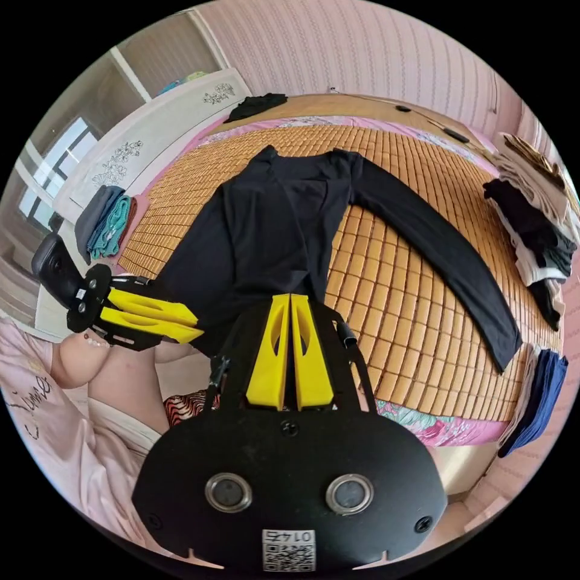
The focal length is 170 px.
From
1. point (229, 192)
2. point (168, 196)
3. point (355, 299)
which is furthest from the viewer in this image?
point (168, 196)

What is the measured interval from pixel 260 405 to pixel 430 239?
0.35m

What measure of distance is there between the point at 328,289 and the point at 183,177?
826mm

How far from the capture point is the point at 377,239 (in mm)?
266

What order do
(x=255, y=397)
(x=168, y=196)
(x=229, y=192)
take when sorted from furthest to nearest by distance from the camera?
(x=168, y=196)
(x=229, y=192)
(x=255, y=397)

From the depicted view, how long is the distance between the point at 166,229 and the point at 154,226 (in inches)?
4.47

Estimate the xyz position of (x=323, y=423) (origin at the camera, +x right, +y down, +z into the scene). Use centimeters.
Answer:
(1.0, 4.1, 4.5)

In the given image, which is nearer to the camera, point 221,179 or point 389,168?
point 389,168

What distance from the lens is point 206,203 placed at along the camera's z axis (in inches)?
15.81

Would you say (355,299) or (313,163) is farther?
(313,163)

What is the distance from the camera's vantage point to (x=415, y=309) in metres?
0.22

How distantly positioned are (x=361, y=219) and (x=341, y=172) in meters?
0.16

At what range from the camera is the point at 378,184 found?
304 millimetres

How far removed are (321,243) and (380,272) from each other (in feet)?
0.36

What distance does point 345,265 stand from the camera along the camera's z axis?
10.48 inches

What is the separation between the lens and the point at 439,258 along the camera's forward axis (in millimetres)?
220

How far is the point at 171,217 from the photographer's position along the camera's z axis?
0.45 metres

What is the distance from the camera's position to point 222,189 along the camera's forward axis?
39.6 cm

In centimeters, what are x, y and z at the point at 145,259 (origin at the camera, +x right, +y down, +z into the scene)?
(-46.5, -11.5, 41.6)

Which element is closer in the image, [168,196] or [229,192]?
[229,192]

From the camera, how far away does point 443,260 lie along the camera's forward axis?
217 millimetres

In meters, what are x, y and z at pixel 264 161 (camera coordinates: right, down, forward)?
(-0.085, -0.412, 0.424)

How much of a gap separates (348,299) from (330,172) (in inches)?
13.02
